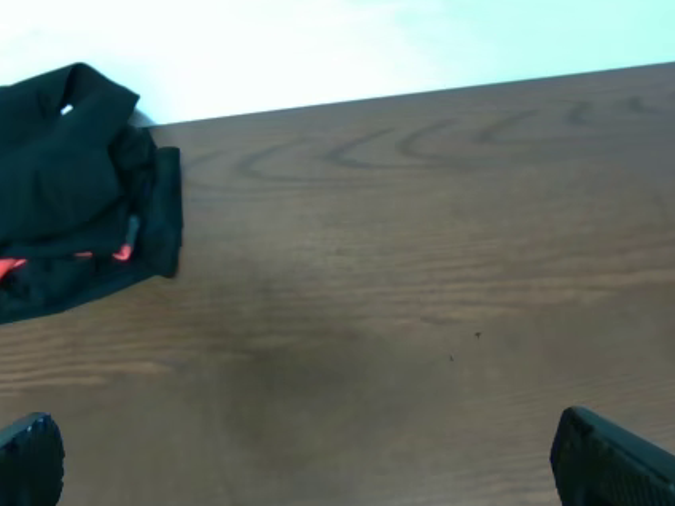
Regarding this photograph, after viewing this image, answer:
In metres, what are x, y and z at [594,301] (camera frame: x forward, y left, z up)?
(0.537, -0.256, -0.049)

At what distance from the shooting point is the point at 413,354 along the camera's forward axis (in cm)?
49.3

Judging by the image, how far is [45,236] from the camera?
433mm

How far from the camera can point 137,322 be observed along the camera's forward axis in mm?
495

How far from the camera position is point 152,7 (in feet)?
1.793

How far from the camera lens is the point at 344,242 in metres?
0.566

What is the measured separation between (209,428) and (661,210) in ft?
1.797

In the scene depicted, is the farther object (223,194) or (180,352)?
(223,194)

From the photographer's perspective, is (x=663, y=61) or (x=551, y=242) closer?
(x=551, y=242)

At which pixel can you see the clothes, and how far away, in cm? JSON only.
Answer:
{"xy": [39, 190], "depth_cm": 41.9}

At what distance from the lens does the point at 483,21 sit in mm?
660

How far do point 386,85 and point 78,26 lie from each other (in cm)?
38.3

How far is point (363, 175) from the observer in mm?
628

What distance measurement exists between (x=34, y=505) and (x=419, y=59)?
68.7 centimetres

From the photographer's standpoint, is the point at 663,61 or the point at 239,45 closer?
the point at 239,45

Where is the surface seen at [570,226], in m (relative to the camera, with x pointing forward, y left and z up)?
(0.594, -0.257, 0.029)

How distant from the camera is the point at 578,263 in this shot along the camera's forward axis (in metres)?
0.565

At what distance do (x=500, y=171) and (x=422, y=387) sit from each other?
0.301 meters
